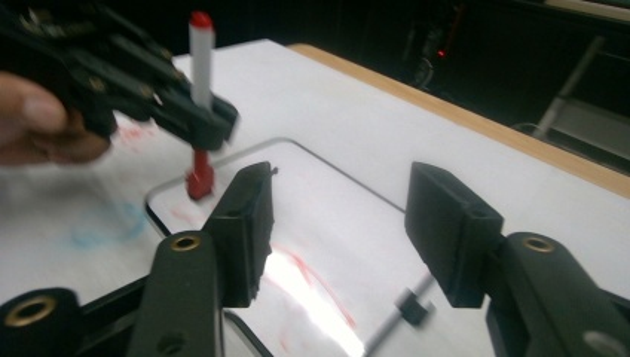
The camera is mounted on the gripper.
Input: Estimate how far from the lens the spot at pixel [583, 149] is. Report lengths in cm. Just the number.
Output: 134.1
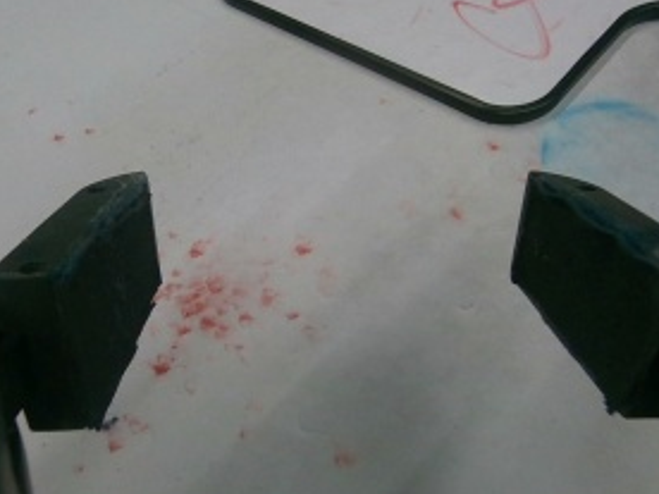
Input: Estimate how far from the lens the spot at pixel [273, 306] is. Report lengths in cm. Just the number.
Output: 14.2
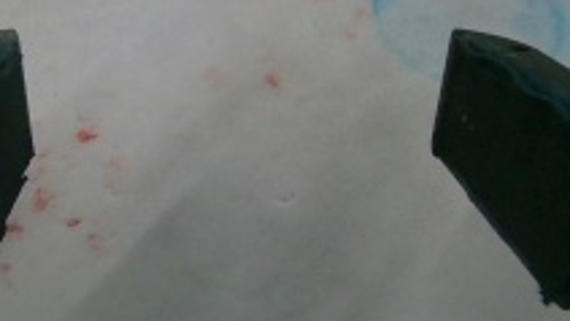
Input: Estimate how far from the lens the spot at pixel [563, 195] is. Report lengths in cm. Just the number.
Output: 8.4
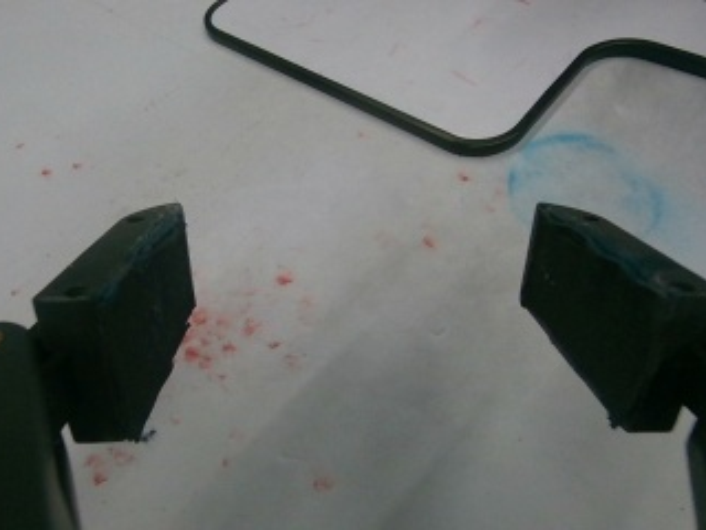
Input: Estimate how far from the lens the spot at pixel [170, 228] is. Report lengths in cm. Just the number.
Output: 9.6
